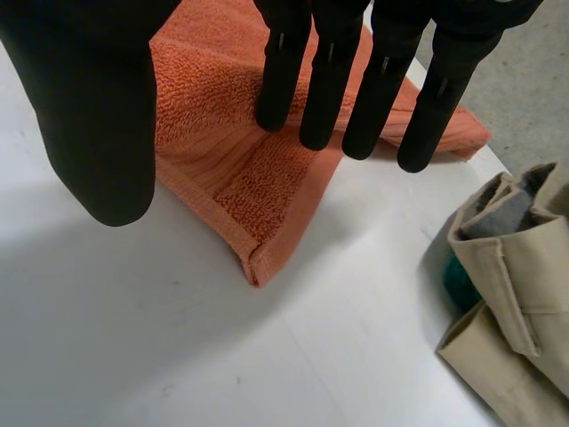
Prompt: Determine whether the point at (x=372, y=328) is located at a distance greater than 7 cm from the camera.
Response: yes

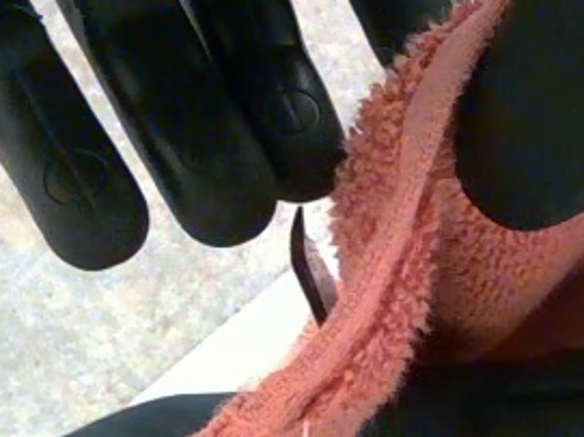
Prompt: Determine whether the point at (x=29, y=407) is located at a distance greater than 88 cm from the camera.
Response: no

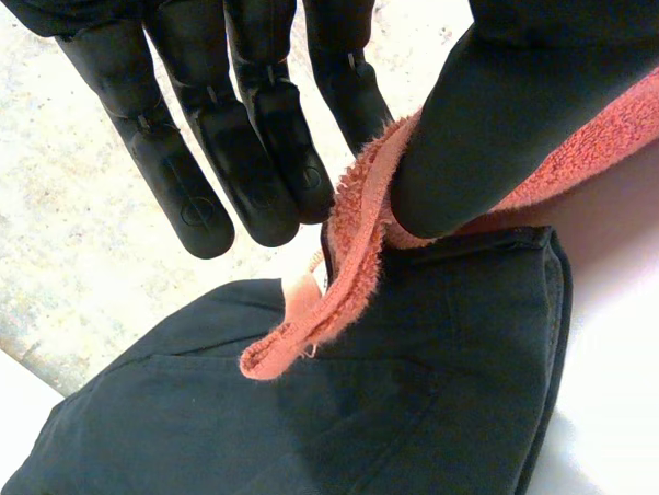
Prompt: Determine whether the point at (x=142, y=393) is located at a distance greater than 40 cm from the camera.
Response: no

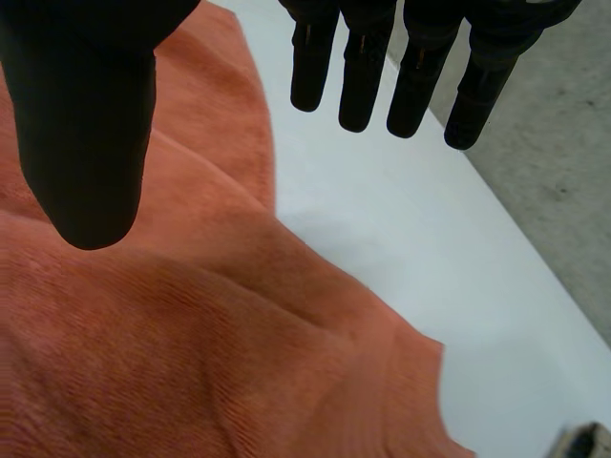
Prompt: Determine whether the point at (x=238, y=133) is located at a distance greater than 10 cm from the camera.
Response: yes

